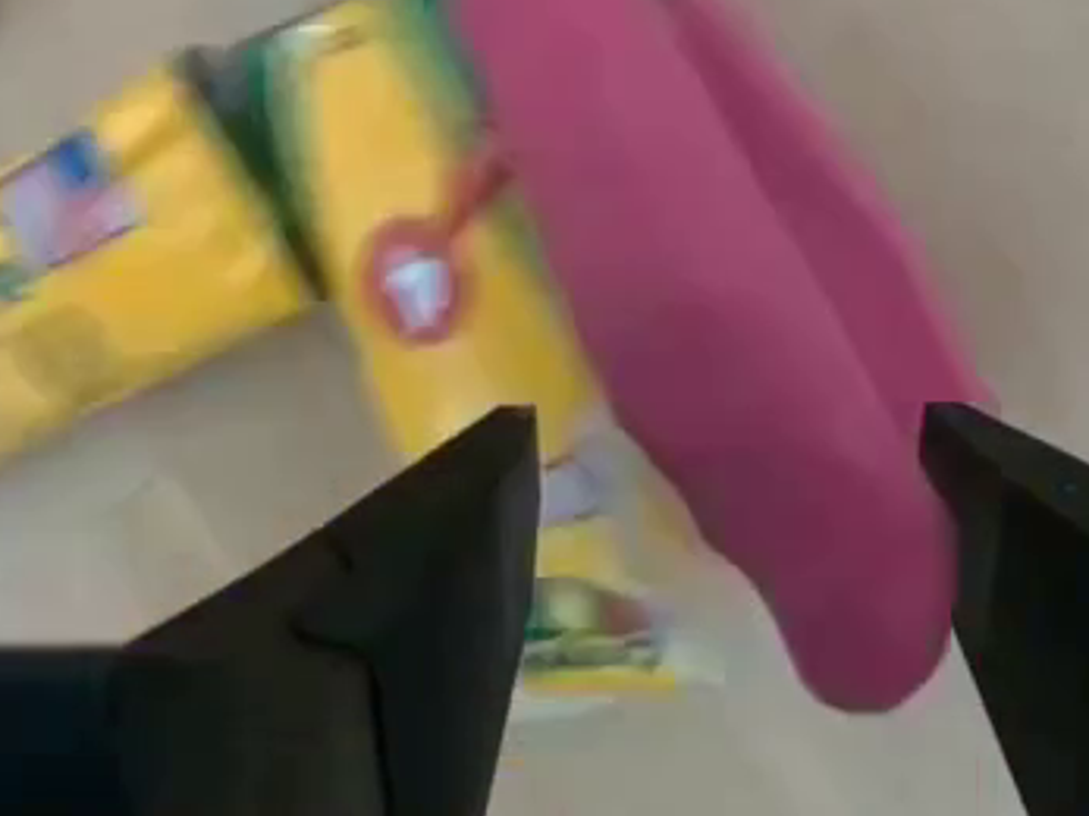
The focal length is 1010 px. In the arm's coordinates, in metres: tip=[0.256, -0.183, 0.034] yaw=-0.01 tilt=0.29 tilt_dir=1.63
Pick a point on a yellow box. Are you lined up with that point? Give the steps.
Yellow box: at (29, 296)
Going straight down, the gripper lands at: (728, 438)
Offset right in the image ≈ -0.085 m
Offset up in the image ≈ 0.013 m
Image right, in the arm's axes = (cos(yaw), sin(yaw)) = (cos(-0.01), sin(-0.01)) = (1.000, -0.010)
Image up, in the arm's axes = (-sin(yaw), cos(yaw)) = (0.010, 1.000)
Move = offset right × image right + offset up × image up = -0.085 × (1.000, -0.010) + 0.013 × (0.010, 1.000) = (-0.085, 0.014) m
New position = tip + move = (0.256, -0.183) + (-0.085, 0.014) = (0.171, -0.169) m
Length of the move = √((-0.085)² + 0.014²) = 0.086 m
Lined up (within 0.02 m)? 0.086 ≥ 0.02, so no
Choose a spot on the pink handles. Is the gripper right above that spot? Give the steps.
Pink handles: at (830, 579)
Going straight down, the gripper lands at: (728, 438)
Offset right in the image ≈ 0.008 m
Offset up in the image ≈ -0.008 m
Image right, in the arm's axes = (cos(yaw), sin(yaw)) = (cos(-0.01), sin(-0.01)) = (1.000, -0.010)
Image up, in the arm's axes = (-sin(yaw), cos(yaw)) = (0.010, 1.000)
Move = offset right × image right + offset up × image up = 0.008 × (1.000, -0.010) + (-0.008) × (0.010, 1.000) = (0.008, -0.008) m
New position = tip + move = (0.256, -0.183) + (0.008, -0.008) = (0.264, -0.191) m
Length of the move = √(0.008² + (-0.008)²) = 0.011 m
Lined up (within 0.02 m)? 0.011 < 0.02, so yes
